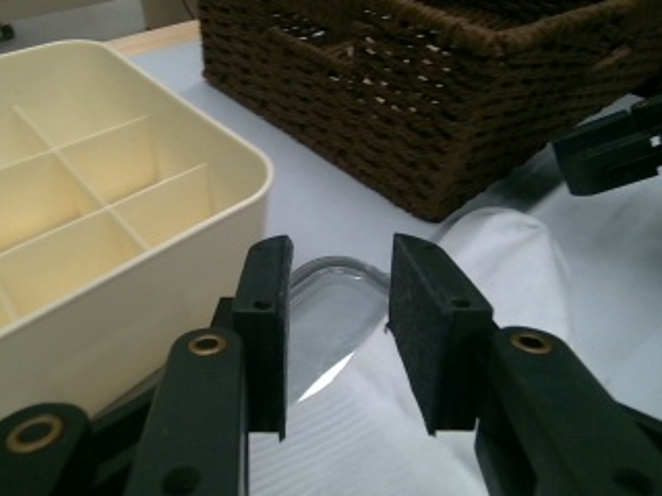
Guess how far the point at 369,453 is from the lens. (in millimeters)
187mm from the camera.

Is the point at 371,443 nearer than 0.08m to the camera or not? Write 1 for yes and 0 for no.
0

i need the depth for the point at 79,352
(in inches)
Approximately 6.2in.

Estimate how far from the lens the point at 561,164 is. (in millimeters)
Roughly 264mm.

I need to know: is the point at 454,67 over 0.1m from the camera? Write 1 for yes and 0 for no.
1

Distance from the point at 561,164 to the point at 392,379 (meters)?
Close to 0.160m.

